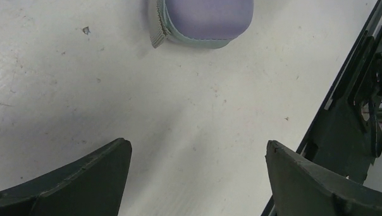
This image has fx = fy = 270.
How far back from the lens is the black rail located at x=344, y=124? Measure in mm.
Approx. 358 mm
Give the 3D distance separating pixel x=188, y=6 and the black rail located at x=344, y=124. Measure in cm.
Approx. 29.4 cm
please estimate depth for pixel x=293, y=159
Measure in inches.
Approx. 4.2 in
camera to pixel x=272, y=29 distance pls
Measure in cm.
Approx. 27.9 cm
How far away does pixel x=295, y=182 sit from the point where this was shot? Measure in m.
Approx. 0.095 m
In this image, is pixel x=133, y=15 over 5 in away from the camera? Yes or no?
Yes
